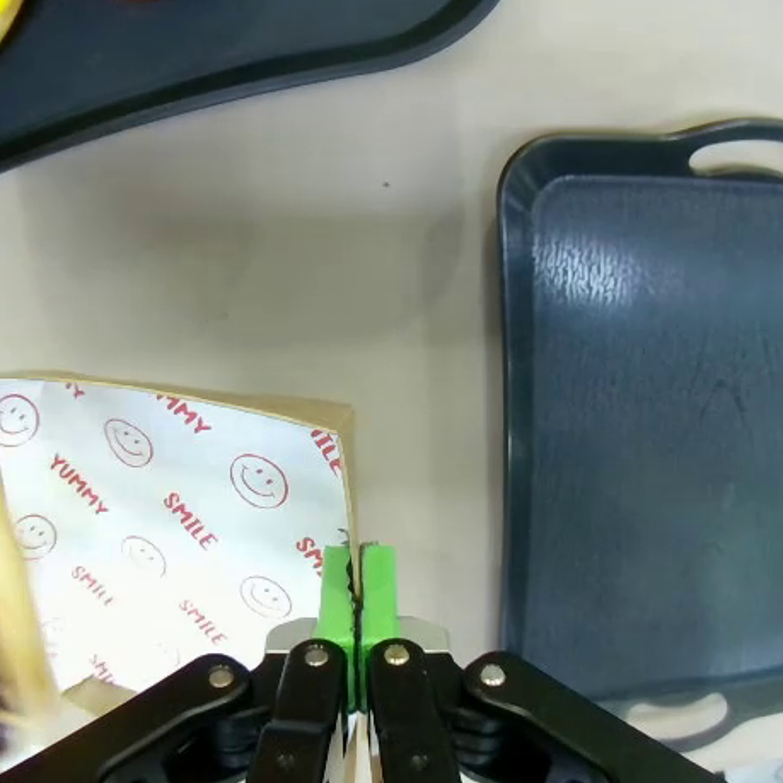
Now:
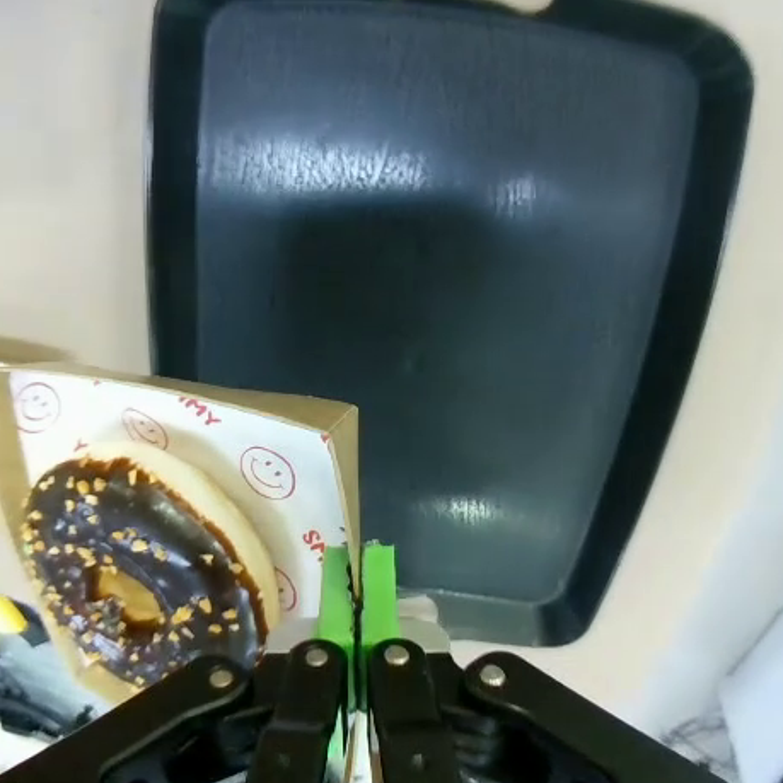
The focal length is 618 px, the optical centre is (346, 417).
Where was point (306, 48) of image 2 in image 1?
[632, 226]
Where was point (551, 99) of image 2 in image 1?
out of view
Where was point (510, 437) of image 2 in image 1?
out of view
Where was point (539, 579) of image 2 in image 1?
out of view
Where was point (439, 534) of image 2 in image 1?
[731, 639]
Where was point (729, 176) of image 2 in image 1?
out of view
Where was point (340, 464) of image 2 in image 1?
moved
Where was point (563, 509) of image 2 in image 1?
out of view
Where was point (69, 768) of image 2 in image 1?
on the gripper
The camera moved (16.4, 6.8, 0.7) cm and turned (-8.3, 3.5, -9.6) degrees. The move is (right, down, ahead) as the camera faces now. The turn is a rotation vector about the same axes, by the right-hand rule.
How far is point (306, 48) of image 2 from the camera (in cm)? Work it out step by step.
In image 1: (632, 226)
Lens distortion: too large to triangulate
Depth by eye ≈ 26.4 cm
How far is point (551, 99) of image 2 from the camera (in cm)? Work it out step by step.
In image 1: out of view, so can't triangulate
Depth by eye ≈ 25.9 cm
